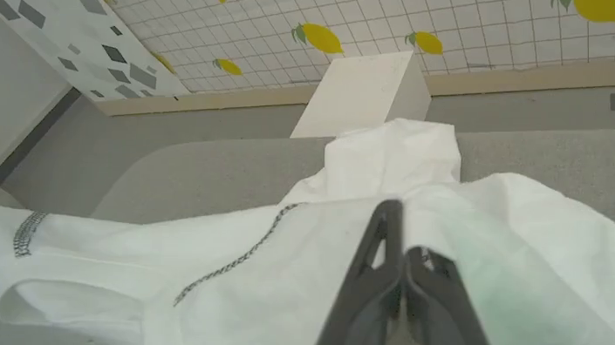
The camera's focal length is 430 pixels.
For this photo, is the point at (133, 20) or the point at (396, 83) closer to the camera?
the point at (396, 83)

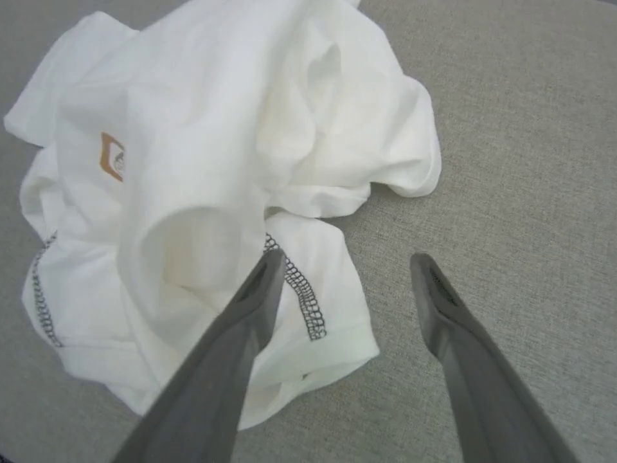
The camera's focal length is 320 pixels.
For this photo, is the point at (359, 421) or the garment at (213, 128) closer to the camera?
the garment at (213, 128)

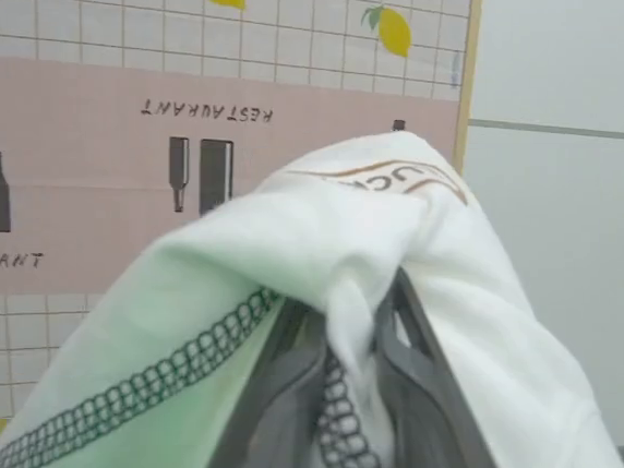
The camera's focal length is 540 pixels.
For this photo, is the point at (79, 112) or the point at (618, 3) closer to the camera?
the point at (79, 112)

